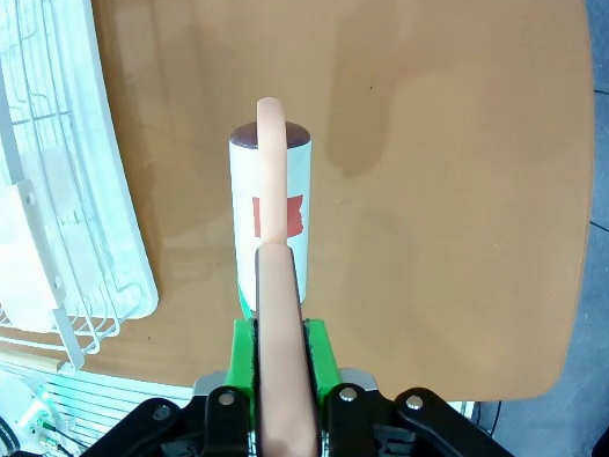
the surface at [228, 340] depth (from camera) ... 457 mm
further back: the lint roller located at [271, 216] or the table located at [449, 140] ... the table
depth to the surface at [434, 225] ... 361 mm
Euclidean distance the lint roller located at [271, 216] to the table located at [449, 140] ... 204 mm
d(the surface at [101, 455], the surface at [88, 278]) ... 304 mm
